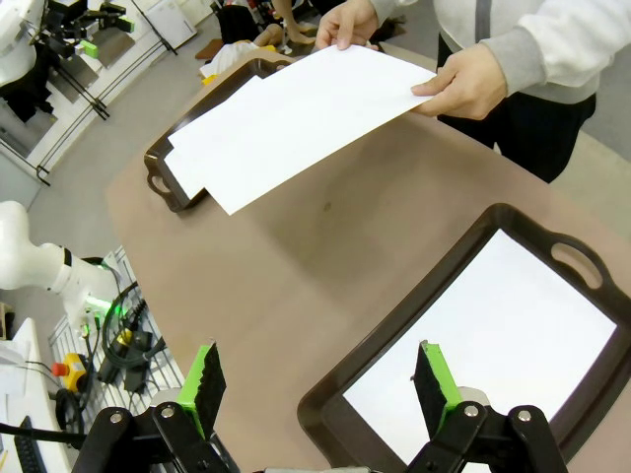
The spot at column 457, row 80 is 19.1 cm above the table.
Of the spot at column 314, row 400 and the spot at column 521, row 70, the spot at column 521, row 70 is higher.
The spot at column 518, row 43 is 20.7 cm above the table.
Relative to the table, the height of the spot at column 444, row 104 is 17.8 cm.
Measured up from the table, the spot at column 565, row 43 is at 20.5 cm.
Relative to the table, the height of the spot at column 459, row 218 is 0.0 cm.
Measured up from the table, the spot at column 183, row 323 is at 0.0 cm.
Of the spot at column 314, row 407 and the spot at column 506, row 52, the spot at column 314, row 407 is lower.
